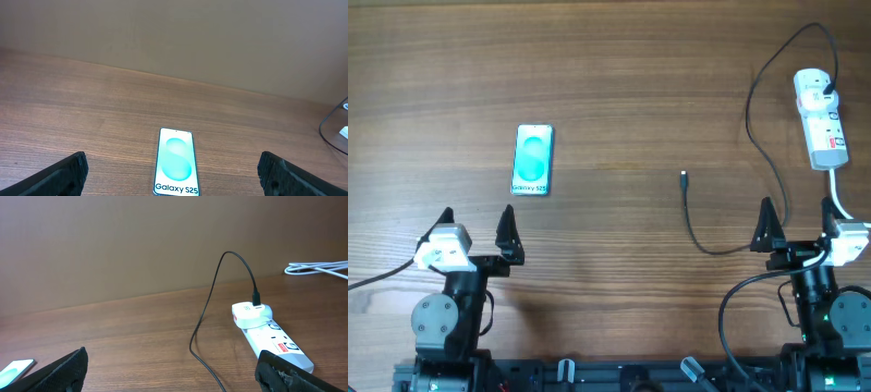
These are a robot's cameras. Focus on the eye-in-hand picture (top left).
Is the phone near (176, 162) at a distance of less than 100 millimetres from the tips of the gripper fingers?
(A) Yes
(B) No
B
